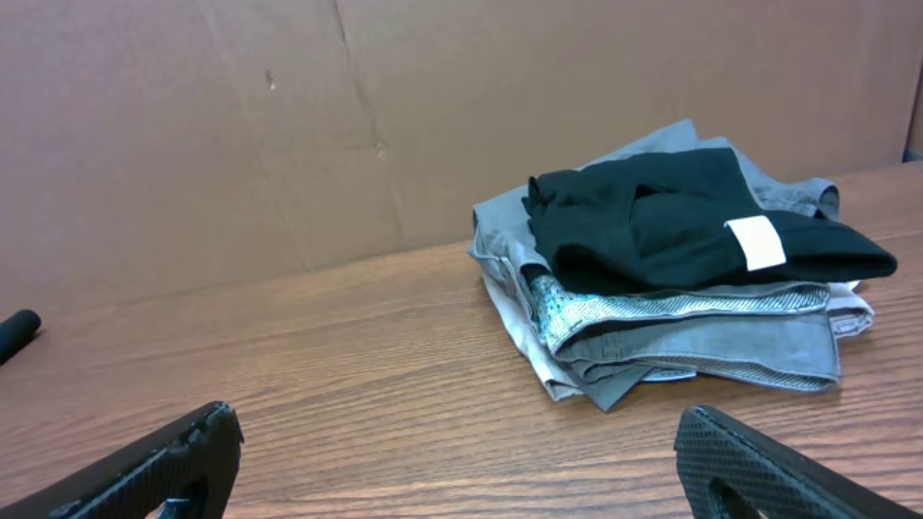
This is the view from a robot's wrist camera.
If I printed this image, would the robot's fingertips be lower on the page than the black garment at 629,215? yes
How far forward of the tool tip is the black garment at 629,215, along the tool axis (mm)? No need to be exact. about 244 mm
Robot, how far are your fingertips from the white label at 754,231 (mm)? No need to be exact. about 289 mm
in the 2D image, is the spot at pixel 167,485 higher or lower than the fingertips lower
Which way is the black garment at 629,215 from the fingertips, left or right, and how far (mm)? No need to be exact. right: 121 mm
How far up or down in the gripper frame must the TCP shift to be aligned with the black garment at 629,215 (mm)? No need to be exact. down: 40 mm
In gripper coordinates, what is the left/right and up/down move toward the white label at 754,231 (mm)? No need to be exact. right: 192 mm / down: 39 mm
